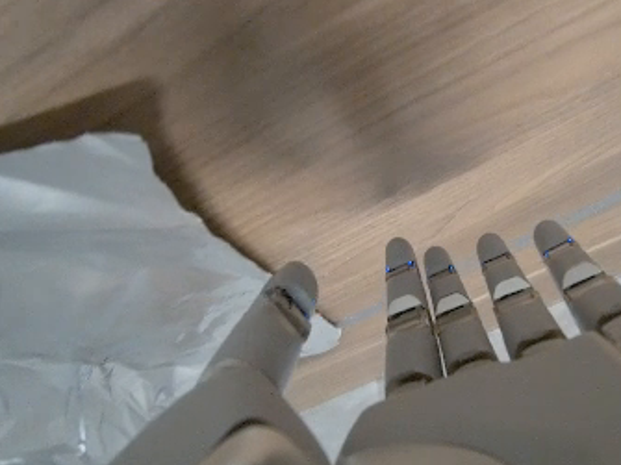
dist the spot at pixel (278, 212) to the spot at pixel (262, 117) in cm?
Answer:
6.2
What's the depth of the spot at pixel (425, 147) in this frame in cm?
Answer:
20.7
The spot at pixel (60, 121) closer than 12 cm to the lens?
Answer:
No.
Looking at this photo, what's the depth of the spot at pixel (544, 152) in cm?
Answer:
22.7
